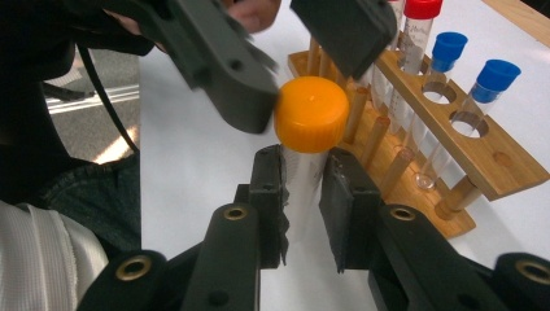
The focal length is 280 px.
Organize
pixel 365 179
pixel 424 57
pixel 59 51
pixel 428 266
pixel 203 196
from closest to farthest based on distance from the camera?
pixel 428 266 → pixel 365 179 → pixel 424 57 → pixel 203 196 → pixel 59 51

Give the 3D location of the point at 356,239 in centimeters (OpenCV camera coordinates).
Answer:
(2.2, 2.2, 7.5)

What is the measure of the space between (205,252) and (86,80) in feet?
5.184

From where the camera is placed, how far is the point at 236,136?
0.920 ft

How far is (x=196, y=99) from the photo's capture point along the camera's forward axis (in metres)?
0.312

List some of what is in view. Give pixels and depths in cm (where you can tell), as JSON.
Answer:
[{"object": "orange-capped tube", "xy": [309, 117], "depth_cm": 6.4}, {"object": "red-capped tube", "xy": [420, 9]}]

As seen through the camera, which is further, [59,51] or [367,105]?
[59,51]

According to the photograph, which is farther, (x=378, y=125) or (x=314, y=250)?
(x=314, y=250)

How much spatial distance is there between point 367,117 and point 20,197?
37.5 centimetres

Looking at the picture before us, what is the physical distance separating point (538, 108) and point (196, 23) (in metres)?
0.377

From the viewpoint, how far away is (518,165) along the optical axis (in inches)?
6.08

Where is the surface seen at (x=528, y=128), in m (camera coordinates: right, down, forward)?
(0.254, -0.026, 0.280)

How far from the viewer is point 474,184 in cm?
17.2

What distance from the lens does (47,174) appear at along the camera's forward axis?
33.1 centimetres

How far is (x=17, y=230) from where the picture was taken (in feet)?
0.802

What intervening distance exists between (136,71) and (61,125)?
1.308 feet

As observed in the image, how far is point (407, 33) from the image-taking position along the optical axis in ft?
0.612

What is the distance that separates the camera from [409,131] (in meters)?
0.226
